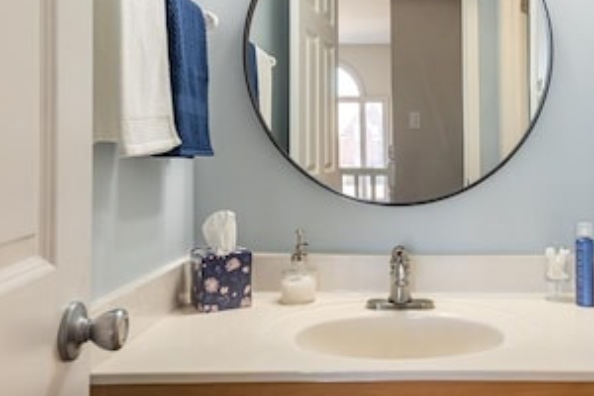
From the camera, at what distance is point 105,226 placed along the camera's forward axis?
1193 millimetres

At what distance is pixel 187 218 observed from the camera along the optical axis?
160cm

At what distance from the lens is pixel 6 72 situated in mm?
615

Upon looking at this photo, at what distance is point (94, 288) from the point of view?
1.15m

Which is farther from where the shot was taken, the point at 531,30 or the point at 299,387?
the point at 531,30

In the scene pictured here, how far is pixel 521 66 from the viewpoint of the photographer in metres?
1.47

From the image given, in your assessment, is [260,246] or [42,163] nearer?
[42,163]

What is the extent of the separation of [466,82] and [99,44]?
33.4 inches

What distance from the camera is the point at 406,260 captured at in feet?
4.77

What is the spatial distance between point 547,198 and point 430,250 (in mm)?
326

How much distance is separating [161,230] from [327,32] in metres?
0.62

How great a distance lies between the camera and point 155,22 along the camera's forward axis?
1233 mm

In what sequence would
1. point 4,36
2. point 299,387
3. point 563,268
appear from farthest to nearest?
point 563,268 > point 299,387 > point 4,36

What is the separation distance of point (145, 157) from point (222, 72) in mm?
398

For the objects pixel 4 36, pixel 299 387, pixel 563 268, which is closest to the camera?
pixel 4 36

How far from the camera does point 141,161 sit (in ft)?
4.35

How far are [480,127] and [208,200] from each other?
0.72m

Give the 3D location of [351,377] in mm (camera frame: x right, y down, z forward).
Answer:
(95, 294, 1026)

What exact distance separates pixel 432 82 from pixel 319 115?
0.30m

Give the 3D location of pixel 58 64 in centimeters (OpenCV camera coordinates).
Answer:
(-25, -14, 71)

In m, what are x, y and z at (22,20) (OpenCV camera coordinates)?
(-0.26, -0.17, 0.64)

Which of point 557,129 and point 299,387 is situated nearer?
point 299,387

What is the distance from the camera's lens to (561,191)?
4.83 ft
